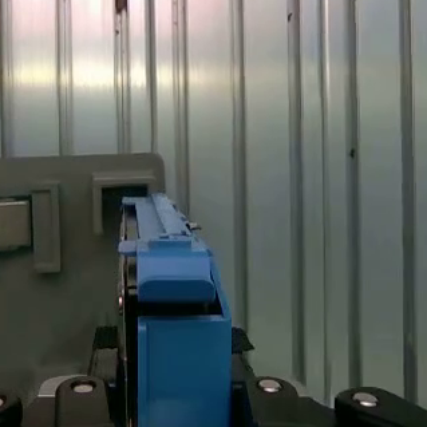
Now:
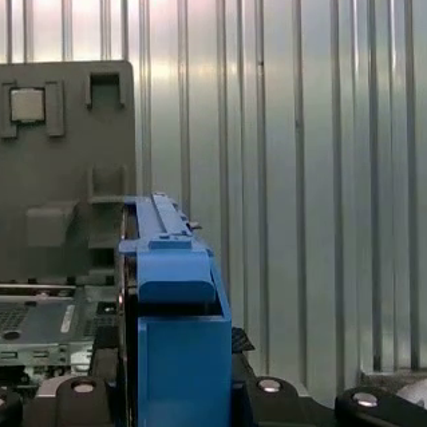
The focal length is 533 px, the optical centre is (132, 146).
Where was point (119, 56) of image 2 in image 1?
[144, 147]
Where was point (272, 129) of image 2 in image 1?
[370, 251]
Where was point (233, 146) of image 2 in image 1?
[313, 278]
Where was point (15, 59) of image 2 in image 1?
out of view
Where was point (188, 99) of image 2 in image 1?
[246, 208]
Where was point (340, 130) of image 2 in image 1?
out of view
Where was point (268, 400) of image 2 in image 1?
on the gripper
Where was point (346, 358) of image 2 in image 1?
out of view
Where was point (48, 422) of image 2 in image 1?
on the gripper
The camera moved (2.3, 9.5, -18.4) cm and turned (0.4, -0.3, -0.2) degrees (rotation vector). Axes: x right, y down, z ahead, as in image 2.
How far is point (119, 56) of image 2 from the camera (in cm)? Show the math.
In image 1: (144, 147)
Lens distortion: small
With the camera's turn undone = (144, 147) rotated by (-0.4, 0.3, 0.2) degrees = (147, 151)
Disparity in y = 151 − 56 = 95 px
Pixels from centre = 151 − 146 = 5 px
Depth = (focal length × move down − pixels from centre × move ahead) / disparity = (533 × 9.5 − 5 × (-18.4)) / 95 = (5063.5 − (-92)) / 95 = 5155.5 / 95 = 54.3 cm
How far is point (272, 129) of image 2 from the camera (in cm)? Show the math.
In image 1: (370, 251)
Lens distortion: small
With the camera's turn undone = (370, 251) rotated by (-0.4, 0.3, 0.2) degrees = (373, 256)
Disparity in y = 256 − 129 = 127 px
Pixels from centre = 256 − 146 = 110 px
Depth = (focal length × move down − pixels from centre × move ahead) / disparity = (533 × 9.5 − 110 × (-18.4)) / 127 = (5063.5 − (-2024)) / 127 = 7087.5 / 127 = 55.8 cm
